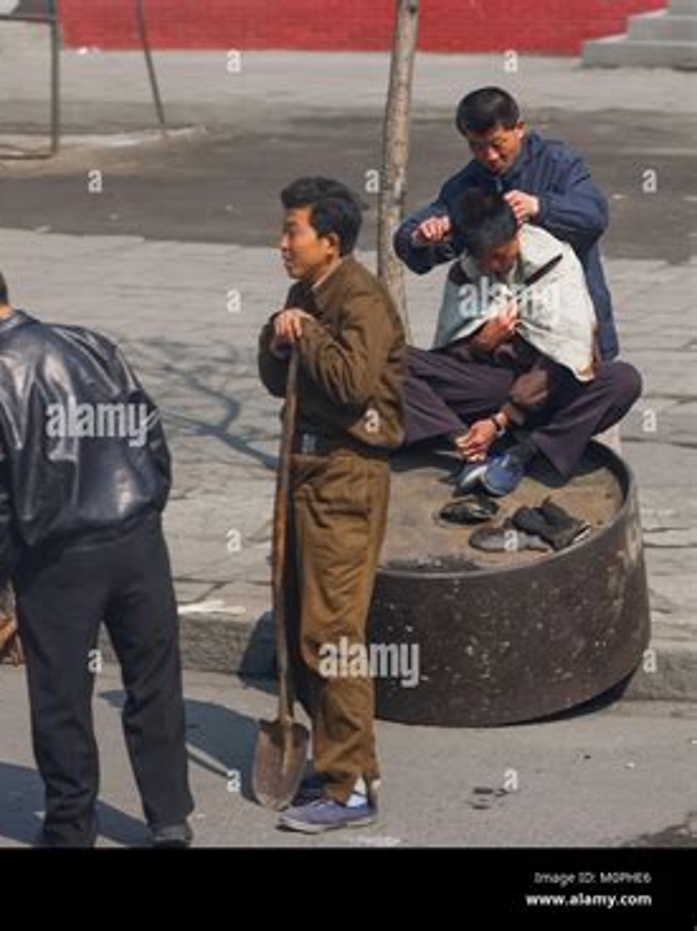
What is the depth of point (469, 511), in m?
14.526
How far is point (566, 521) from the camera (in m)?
14.186
